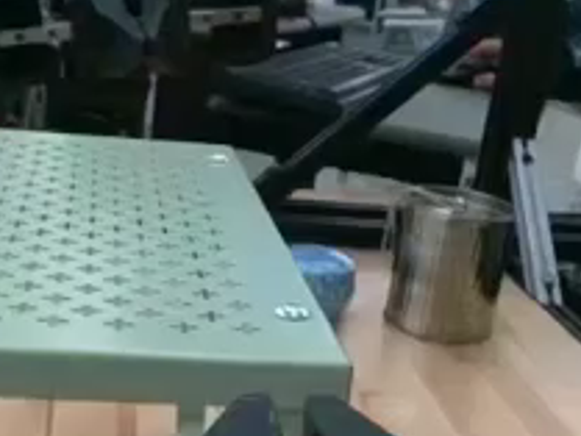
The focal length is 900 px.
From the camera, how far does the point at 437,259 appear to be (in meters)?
0.509

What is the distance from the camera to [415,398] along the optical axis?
43.8 centimetres

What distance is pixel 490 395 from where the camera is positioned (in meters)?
0.450

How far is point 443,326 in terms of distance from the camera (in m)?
0.509

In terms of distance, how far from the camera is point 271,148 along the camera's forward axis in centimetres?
81.9

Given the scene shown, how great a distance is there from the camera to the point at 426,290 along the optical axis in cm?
51.2

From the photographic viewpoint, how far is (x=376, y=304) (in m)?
0.532

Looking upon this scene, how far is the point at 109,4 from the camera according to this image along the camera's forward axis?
539mm

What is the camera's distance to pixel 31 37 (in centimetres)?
56.7
